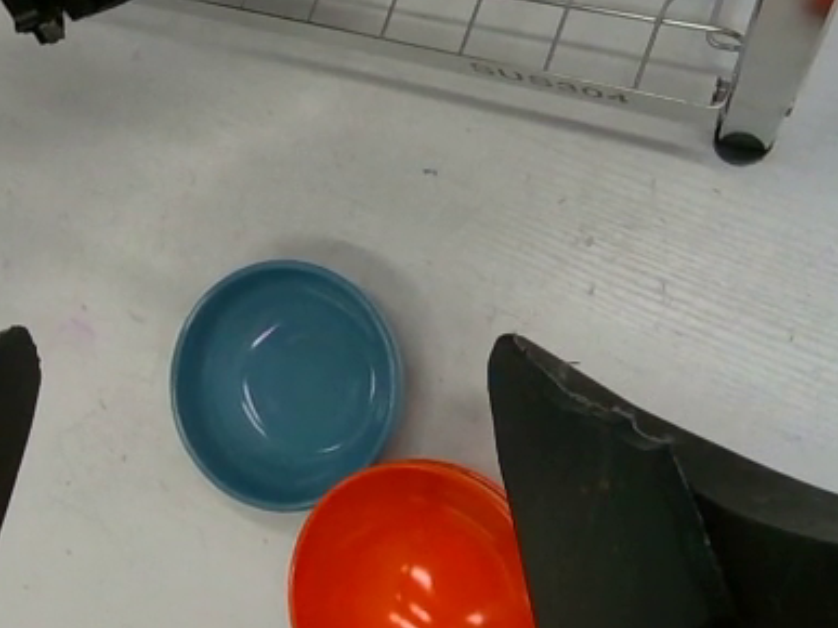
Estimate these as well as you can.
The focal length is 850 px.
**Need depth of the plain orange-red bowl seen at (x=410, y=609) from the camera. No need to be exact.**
approximately 35 centimeters

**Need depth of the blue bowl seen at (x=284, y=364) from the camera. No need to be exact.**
approximately 44 centimeters

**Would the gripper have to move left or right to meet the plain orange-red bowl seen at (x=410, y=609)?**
right

